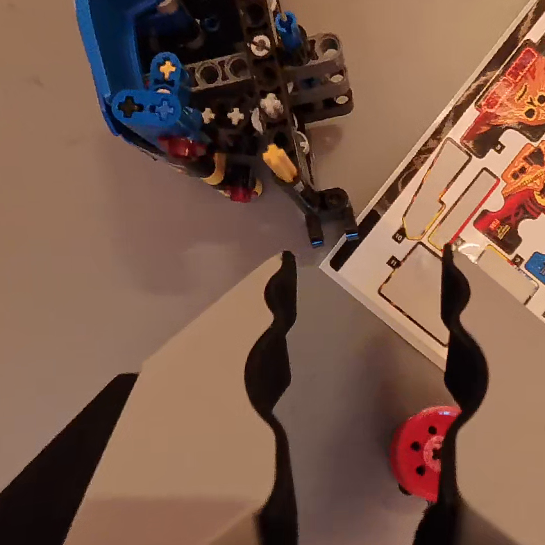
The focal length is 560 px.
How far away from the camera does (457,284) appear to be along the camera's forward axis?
0.119 metres

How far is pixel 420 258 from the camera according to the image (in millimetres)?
194

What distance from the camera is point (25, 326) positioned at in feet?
0.703

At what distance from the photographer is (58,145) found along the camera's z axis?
0.704ft

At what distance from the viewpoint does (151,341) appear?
0.208 meters

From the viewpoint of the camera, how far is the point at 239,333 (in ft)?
0.336
